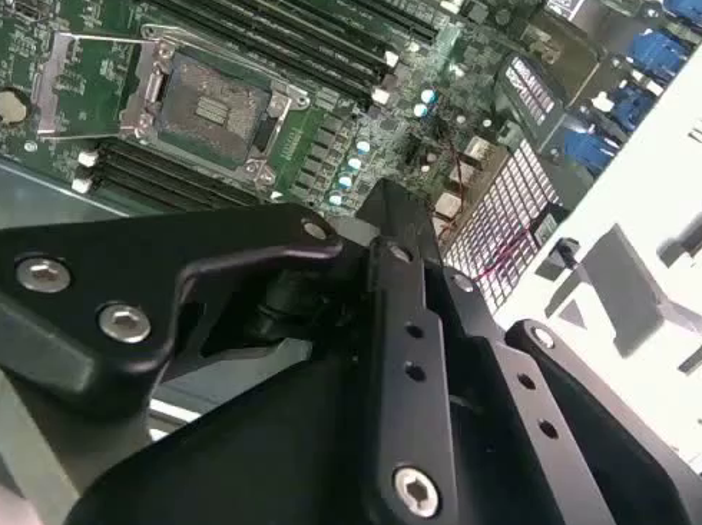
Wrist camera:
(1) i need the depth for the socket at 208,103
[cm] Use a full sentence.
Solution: In this image, the depth of the socket at 208,103 is roughly 34.0 cm.
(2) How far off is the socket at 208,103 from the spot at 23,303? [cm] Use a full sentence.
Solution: The actual distance between the spot at 23,303 and the socket at 208,103 is close to 29.4 cm.
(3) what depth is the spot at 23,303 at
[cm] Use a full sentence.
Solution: The z-distance from the camera to the spot at 23,303 is 6.8 cm.
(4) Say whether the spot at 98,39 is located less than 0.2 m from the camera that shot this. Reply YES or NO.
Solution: NO
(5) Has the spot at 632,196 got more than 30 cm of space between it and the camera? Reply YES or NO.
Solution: NO
